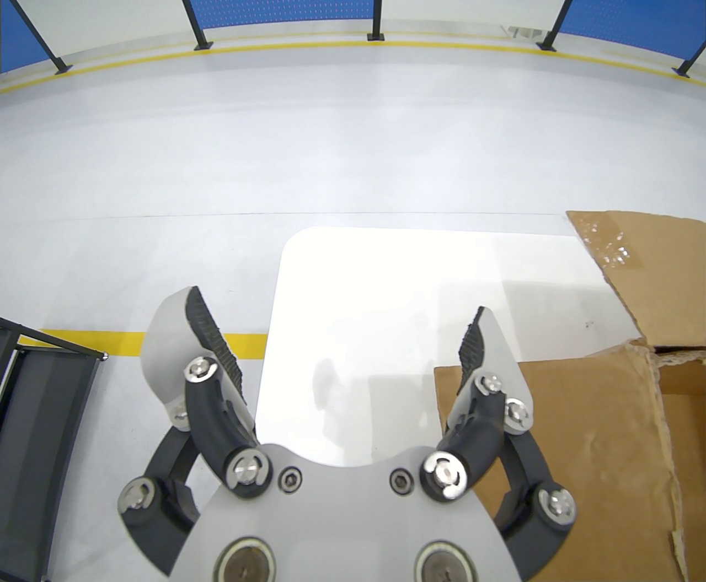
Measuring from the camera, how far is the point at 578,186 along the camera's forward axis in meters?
1.321

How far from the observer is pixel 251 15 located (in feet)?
6.121

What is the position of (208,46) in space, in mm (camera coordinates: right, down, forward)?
(-1107, -2054, 2027)

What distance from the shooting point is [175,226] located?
1.238m

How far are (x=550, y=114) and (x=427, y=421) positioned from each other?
2.216m

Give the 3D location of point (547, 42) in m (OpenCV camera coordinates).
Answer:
(1.671, -2.070, 1.921)

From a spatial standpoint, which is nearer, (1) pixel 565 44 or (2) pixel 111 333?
(2) pixel 111 333

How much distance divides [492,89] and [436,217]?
1257mm

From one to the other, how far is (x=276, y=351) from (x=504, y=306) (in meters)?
0.280

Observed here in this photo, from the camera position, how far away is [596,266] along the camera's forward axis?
34.5 centimetres

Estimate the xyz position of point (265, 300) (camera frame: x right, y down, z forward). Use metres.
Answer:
(-0.312, 0.018, 1.065)

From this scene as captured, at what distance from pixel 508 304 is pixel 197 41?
119.10 inches

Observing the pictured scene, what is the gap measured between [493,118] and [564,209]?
2.437 ft

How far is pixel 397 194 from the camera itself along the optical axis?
1300 millimetres

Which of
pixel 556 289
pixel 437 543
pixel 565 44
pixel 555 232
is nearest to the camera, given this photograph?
pixel 437 543

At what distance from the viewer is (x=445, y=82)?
171.9cm

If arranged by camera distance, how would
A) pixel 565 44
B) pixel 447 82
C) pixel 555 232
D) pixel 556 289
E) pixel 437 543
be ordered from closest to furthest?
pixel 437 543 → pixel 556 289 → pixel 555 232 → pixel 447 82 → pixel 565 44

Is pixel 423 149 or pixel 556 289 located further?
pixel 423 149

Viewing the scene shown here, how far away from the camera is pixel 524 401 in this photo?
0.081 meters

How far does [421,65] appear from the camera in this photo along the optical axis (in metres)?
1.819

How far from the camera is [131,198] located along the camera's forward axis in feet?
4.341

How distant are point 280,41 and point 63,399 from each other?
2.736 m

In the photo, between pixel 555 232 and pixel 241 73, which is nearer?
pixel 555 232
